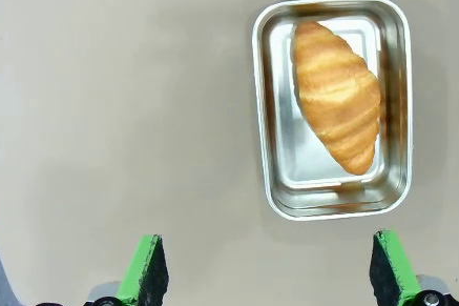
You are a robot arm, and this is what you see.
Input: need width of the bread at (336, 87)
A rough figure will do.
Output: 7 cm wide.
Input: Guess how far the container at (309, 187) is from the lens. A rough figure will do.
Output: 38 cm, roughly.
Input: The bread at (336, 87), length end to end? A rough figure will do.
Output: It's about 13 cm long.
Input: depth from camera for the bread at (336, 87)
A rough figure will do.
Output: It's roughly 31 cm from the lens.
